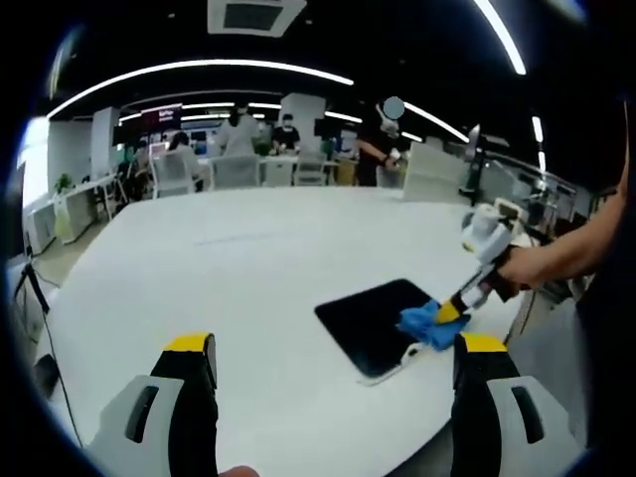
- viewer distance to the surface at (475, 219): 249mm.
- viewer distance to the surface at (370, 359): 253mm.
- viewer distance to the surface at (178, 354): 73mm.
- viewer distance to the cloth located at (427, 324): 294mm.
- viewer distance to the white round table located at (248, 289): 362mm.
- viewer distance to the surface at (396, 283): 424mm.
